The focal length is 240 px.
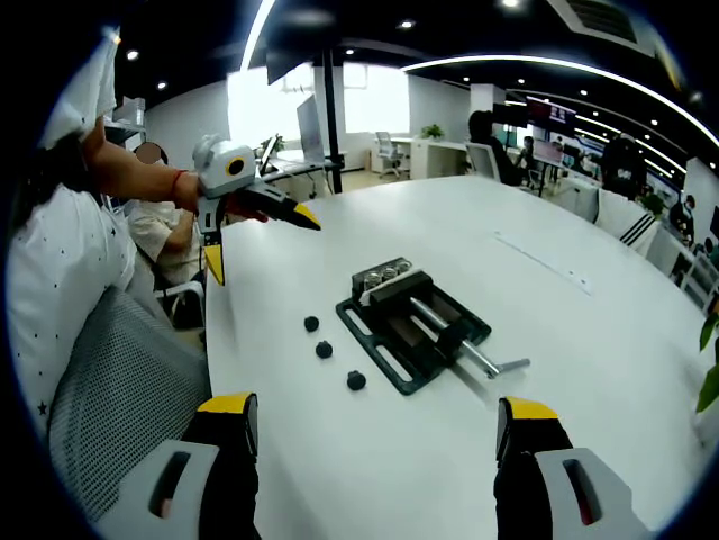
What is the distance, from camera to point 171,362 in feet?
0.63

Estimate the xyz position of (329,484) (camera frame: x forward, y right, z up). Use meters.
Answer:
(0.142, -0.032, -0.163)

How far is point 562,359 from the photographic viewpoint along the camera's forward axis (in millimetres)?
210

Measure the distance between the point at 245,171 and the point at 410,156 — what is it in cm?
355.0

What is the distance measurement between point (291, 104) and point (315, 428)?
4.03 metres

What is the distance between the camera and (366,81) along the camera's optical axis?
3.01 m

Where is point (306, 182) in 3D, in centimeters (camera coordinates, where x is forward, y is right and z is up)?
(106.1, -30.8, 49.0)

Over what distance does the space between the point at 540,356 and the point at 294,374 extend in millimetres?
284

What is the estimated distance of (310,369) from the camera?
238 mm

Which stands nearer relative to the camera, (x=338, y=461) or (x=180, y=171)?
(x=338, y=461)

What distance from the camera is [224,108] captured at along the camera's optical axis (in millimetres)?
2289

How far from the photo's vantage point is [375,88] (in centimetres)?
313.6

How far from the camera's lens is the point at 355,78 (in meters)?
2.90

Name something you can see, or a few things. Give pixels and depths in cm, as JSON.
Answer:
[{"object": "dark vise", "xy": [415, 322], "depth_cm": 26.3}]

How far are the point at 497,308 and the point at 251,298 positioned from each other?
35.9cm

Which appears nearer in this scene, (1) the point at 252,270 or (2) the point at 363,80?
(1) the point at 252,270

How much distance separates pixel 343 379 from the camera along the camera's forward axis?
228mm

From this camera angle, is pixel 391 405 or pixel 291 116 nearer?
pixel 391 405
